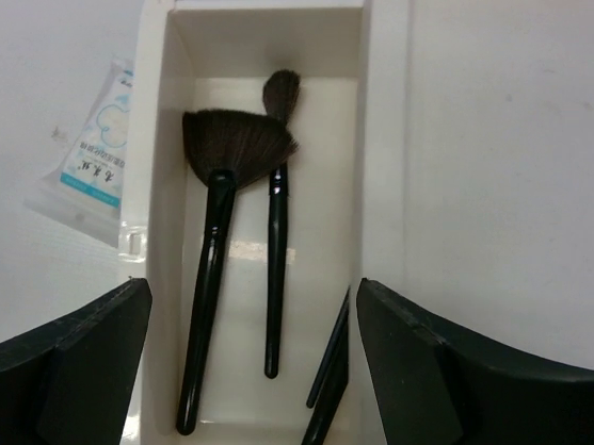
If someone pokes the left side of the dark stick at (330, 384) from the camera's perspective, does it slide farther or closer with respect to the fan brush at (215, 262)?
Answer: farther
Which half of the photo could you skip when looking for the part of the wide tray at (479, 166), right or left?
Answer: left
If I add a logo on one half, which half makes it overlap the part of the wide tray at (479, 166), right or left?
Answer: right
